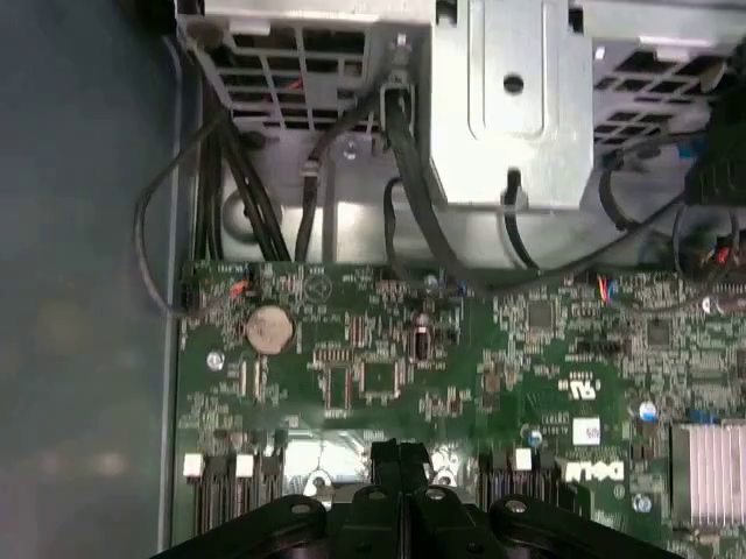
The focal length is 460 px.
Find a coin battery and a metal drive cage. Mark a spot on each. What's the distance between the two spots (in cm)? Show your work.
Coin battery: pixel (267, 331), depth ≈ 20.0 cm
Metal drive cage: pixel (513, 104), depth ≈ 13.3 cm
Difference across the image ≈ 11.3 cm
Depth difference = 20.0 - 13.3 = 6.7 cm
Total distance = √(difference across the image² + depth difference²) = √(11.3² + 6.7²) = 13.1 cm
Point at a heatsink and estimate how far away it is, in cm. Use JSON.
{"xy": [712, 466], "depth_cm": 20.8}
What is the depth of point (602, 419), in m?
0.215
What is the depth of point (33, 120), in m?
0.106
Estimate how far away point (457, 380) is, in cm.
21.1
